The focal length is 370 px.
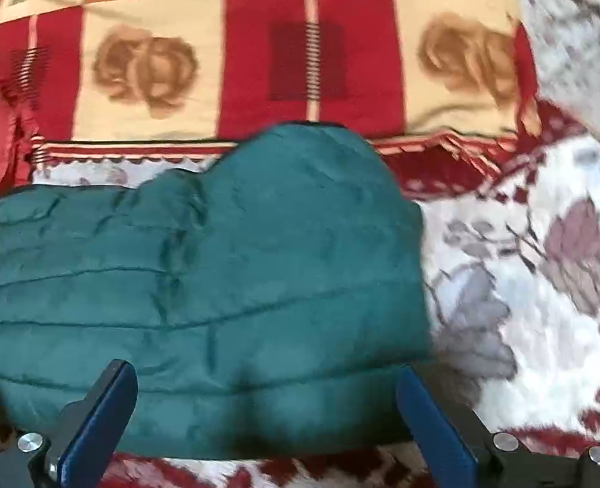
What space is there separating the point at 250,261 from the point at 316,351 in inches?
2.95

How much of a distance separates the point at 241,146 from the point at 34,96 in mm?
515

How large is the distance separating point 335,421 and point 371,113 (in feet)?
1.475

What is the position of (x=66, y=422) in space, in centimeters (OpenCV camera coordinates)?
(-5.8, 4.5, 7.1)

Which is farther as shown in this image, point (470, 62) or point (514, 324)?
point (470, 62)

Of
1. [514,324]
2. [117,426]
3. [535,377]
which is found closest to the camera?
[117,426]

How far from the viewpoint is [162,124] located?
532 millimetres

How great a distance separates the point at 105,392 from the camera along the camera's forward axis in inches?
3.43

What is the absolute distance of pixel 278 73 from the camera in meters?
0.514

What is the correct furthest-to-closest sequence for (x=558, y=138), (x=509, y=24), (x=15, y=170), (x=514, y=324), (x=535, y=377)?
(x=15, y=170)
(x=509, y=24)
(x=558, y=138)
(x=514, y=324)
(x=535, y=377)

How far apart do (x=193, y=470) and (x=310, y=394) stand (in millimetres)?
115

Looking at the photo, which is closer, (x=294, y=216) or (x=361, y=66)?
(x=294, y=216)

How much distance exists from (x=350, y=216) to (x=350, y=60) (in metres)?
0.375

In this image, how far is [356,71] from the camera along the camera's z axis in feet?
1.660

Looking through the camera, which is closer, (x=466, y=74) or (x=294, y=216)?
(x=294, y=216)

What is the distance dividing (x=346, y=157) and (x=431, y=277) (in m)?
0.133

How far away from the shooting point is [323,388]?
177 millimetres

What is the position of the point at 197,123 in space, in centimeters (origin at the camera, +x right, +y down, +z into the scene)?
(-15.3, -18.6, 53.0)

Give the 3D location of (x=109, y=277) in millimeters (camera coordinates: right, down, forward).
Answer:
(-129, 22, 227)

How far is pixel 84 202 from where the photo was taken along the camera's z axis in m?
0.313

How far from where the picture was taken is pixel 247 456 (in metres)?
0.179

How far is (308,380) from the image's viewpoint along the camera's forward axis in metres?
0.179

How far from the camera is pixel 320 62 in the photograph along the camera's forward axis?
0.508 meters
